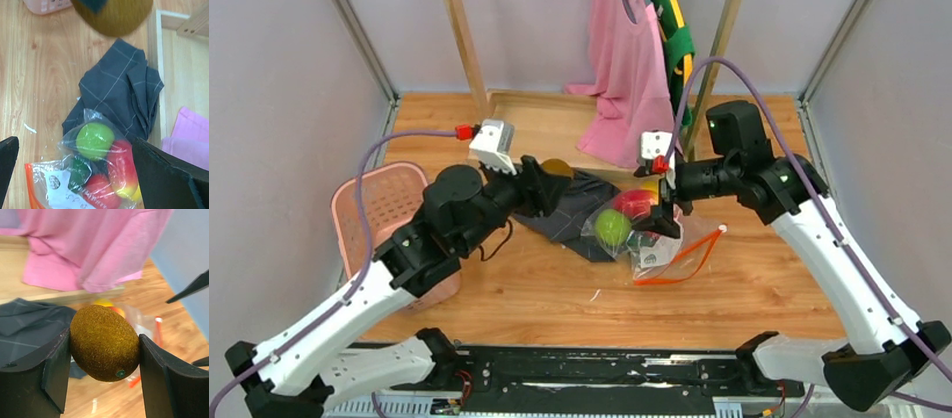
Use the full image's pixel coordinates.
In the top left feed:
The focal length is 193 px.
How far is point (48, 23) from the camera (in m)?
0.50
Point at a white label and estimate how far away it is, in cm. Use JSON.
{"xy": [70, 197], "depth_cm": 32.4}
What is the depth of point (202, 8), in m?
0.47
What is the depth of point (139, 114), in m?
0.46
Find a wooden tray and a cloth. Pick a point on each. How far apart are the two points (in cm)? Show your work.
Wooden tray: pixel (188, 73), depth ≈ 54.4 cm
Cloth: pixel (119, 89), depth ≈ 45.6 cm
Gap in the image plane ≈ 22.2 cm
Depth gap = 54.4 − 45.6 = 8.8 cm
Total distance = √(gap in the image plane² + depth gap²) = √(22.2² + 8.8²) = 23.9 cm
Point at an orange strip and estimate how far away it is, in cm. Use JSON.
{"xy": [33, 199], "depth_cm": 33.5}
